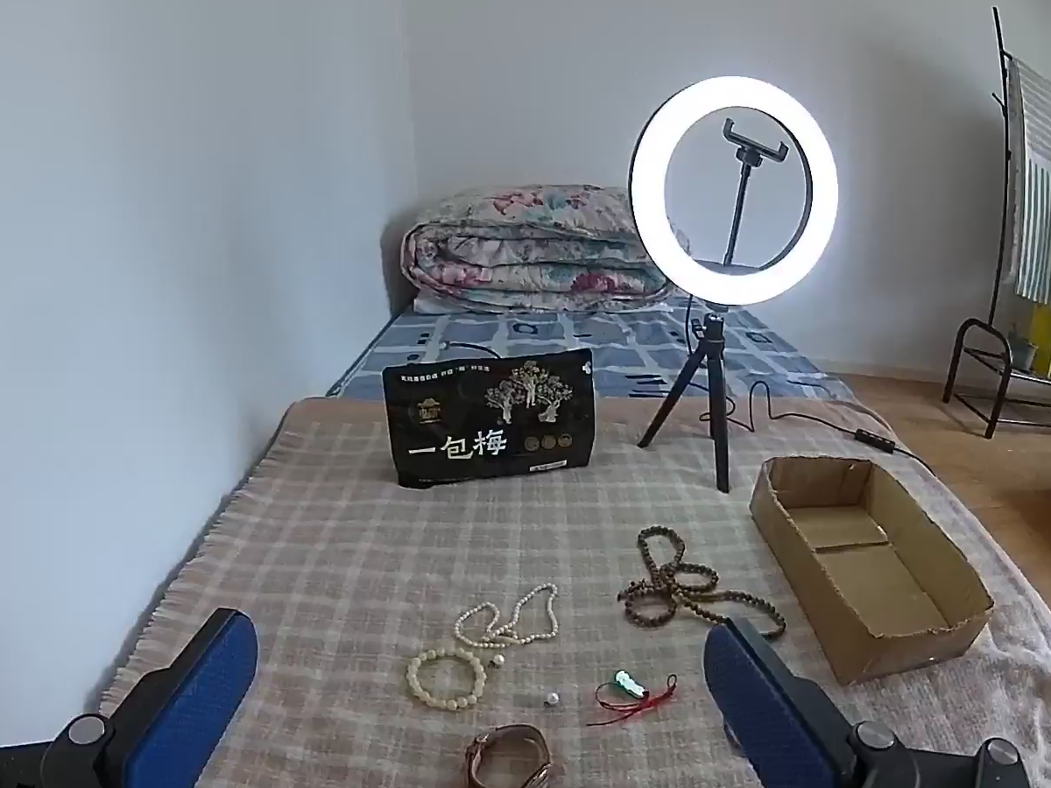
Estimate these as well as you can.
the black snack bag located at <481, 418> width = 0.14 m
longest side of the black snack bag located at <481, 418> = 0.24 m
the black snack bag located at <481, 418>-the brown bead mala located at <660, 588> closer to camera = the brown bead mala
measured distance the tripod located at <753, 153> to the brown bead mala located at <660, 588> = 0.45 m
